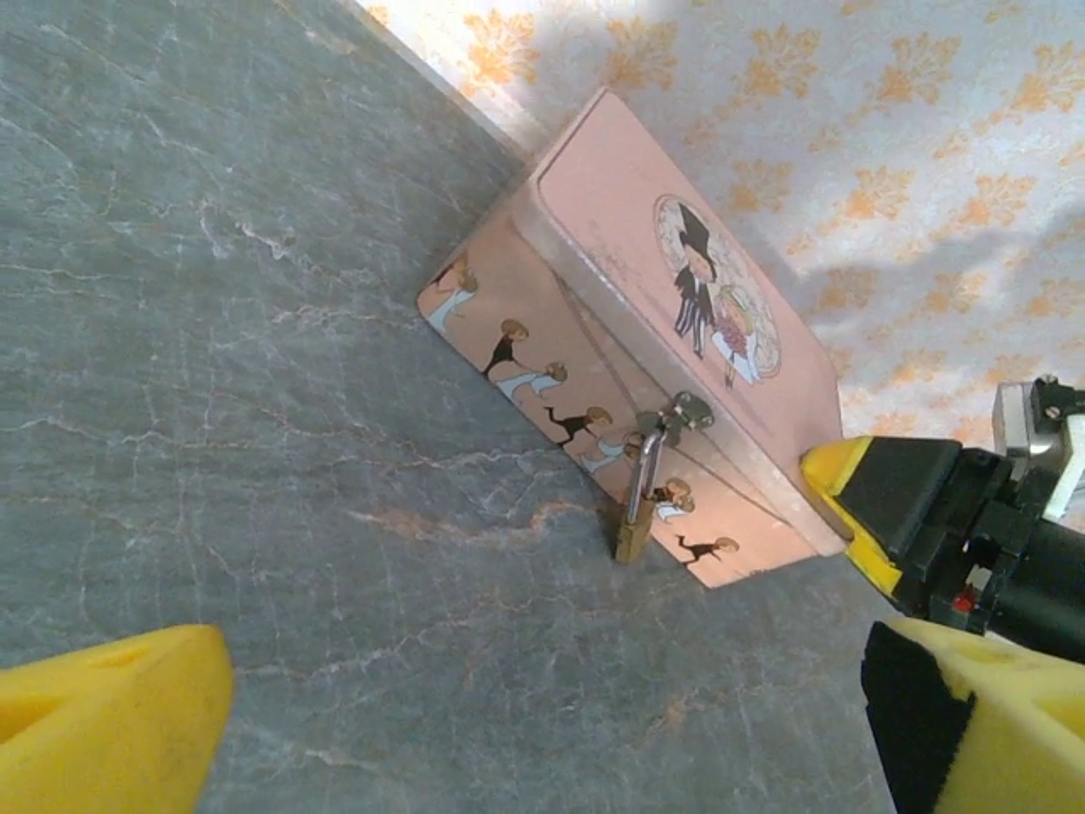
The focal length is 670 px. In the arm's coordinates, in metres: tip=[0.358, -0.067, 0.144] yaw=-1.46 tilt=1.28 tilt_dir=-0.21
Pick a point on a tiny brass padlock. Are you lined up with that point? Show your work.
Tiny brass padlock: pixel (636, 531)
Where the gripper would land, going straight down: (172, 787)
Gap right in the picture ~ 0.175 m
Gap up in the picture ~ 0.131 m
Picture right, in the arm's axes = (cos(yaw), sin(yaw)) = (cos(-1.46), sin(-1.46)) = (0.111, -0.994)
Picture up, in the arm's axes = (-sin(yaw), cos(yaw)) = (0.994, 0.111)
Move = gap right * picture right + gap up * picture up = 0.175 * (0.111, -0.994) + 0.131 * (0.994, 0.111) = (0.150, -0.159) m
Goal = tip + move = (0.358, -0.067) + (0.150, -0.159) = (0.508, -0.226) m
Length of the move = sqrt(0.150**2 + (-0.159)**2) = 0.219 m
Lined up (within 0.02 m)? 0.219 >= 0.02, so no
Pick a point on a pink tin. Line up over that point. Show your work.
Pink tin: pixel (636, 363)
Where the gripper would land, going straight down: (172, 787)
Gap right in the picture ~ 0.118 m
Gap up in the picture ~ 0.173 m
Picture right, in the arm's axes = (cos(yaw), sin(yaw)) = (cos(-1.46), sin(-1.46)) = (0.111, -0.994)
Picture up, in the arm's axes = (-sin(yaw), cos(yaw)) = (0.994, 0.111)
Move = gap right * picture right + gap up * picture up = 0.118 * (0.111, -0.994) + 0.173 * (0.994, 0.111) = (0.185, -0.098) m
Goal = tip + move = (0.358, -0.067) + (0.185, -0.098) = (0.543, -0.165) m
Length of the move = sqrt(0.185**2 + (-0.098)**2) = 0.209 m
Lined up before moving (within 0.02 m)? 0.209 >= 0.02, so no
